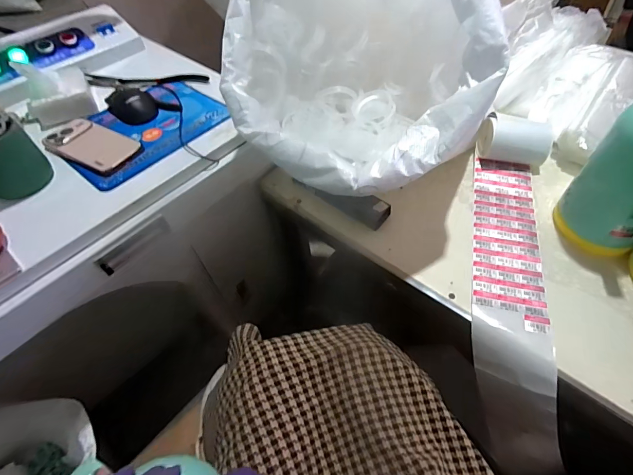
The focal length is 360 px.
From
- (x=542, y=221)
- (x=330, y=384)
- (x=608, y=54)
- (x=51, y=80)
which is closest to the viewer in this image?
(x=330, y=384)

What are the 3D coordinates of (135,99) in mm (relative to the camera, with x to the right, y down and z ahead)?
(-325, -254, 687)

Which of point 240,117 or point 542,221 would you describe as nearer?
point 240,117

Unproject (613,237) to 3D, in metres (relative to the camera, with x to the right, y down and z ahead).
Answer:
(0.464, 0.000, 0.522)

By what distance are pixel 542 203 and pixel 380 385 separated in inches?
17.18

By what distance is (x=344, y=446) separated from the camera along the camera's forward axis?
468 millimetres

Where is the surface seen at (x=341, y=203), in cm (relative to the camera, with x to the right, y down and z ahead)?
(4.8, -6.4, 65.5)

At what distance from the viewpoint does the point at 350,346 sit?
0.52m

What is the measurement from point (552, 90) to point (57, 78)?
3.202 feet

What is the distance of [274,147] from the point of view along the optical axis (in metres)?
0.47

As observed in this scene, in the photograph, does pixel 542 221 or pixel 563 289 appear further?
pixel 542 221

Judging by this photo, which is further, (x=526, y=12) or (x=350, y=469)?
(x=526, y=12)

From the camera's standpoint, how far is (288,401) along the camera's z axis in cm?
46.9

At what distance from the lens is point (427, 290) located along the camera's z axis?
55.4 cm

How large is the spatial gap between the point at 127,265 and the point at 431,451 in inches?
20.12

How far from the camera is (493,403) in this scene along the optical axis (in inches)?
21.86

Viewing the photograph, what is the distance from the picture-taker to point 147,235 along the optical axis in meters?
0.60

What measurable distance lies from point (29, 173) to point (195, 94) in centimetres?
29.8

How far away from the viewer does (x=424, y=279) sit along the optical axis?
0.57 m

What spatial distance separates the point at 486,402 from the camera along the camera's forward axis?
0.57m

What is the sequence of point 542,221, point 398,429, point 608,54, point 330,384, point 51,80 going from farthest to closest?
1. point 608,54
2. point 51,80
3. point 542,221
4. point 330,384
5. point 398,429

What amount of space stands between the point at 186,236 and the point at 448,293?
0.45 m

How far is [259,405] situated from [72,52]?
799 millimetres
